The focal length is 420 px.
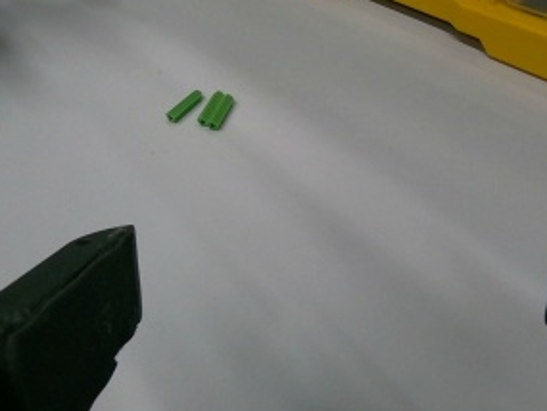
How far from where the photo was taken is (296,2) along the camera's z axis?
30.5cm

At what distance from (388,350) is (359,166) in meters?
0.09

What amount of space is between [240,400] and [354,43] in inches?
8.59

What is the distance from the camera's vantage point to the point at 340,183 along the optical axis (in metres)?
0.19

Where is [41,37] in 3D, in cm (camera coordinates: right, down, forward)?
(-17.0, -12.3, 31.6)

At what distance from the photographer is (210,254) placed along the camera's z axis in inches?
6.96

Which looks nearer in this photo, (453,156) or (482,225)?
(482,225)

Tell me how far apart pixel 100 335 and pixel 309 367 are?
86 millimetres

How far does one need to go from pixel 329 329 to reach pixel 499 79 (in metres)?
0.17

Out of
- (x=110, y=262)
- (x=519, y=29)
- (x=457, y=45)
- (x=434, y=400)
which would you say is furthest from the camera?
(x=457, y=45)

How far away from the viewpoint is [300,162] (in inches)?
8.01

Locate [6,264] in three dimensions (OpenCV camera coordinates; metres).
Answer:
(-0.115, 0.025, 0.188)

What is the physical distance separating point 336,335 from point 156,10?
284 mm

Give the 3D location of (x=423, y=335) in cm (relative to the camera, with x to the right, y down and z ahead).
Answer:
(5.3, 4.6, 14.3)

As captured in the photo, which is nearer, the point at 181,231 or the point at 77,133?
the point at 181,231

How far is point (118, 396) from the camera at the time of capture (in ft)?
0.48

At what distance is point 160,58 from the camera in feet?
0.92

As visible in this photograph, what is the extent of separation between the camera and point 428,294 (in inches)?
5.98

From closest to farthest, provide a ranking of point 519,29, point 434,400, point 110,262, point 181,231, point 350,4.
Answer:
point 110,262 → point 434,400 → point 181,231 → point 519,29 → point 350,4

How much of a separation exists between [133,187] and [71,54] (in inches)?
5.81

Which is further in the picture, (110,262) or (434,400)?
(434,400)

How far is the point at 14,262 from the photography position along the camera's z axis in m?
0.19

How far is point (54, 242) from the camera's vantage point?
0.19 m
